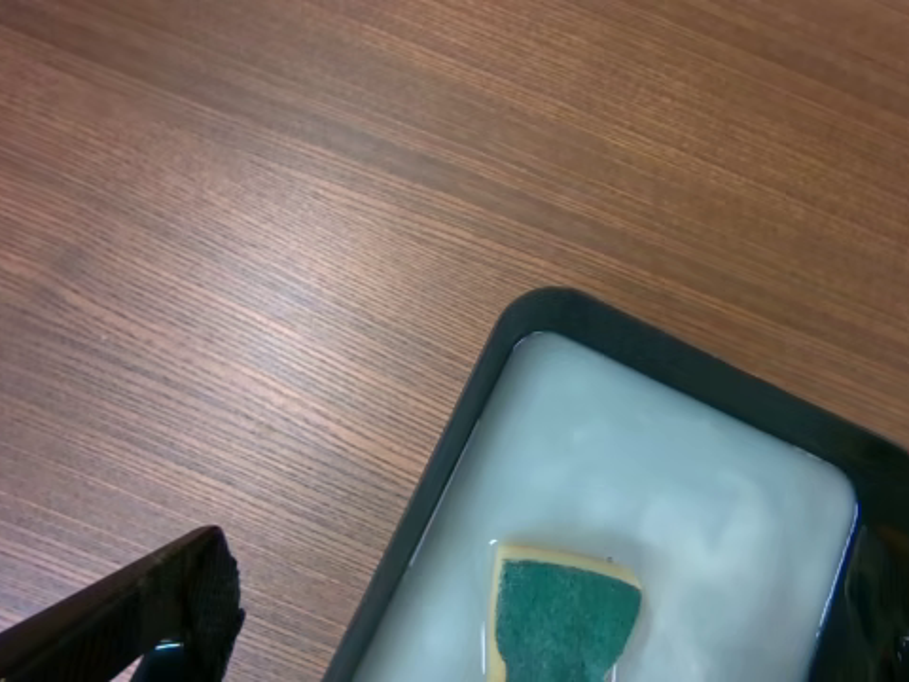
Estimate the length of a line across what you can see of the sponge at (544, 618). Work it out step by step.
Actual size ≈ 5.1 cm
Edge pixels: (491, 612), (630, 628)
Apparent size = √((630 − 491)² + (628 − 612)²) = 140 px
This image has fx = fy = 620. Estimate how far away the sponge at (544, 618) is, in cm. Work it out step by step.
Distance from the camera = focal length × actual size / apparent size = 620 × 5.1 / 140 = 22.6 cm
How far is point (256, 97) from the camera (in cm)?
29.5
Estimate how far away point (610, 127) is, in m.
0.31
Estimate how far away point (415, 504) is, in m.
0.25
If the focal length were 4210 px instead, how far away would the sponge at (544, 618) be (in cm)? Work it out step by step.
Distance from the camera = focal length × actual size / apparent size = 4210 × 5.1 / 140 = 153.4 cm
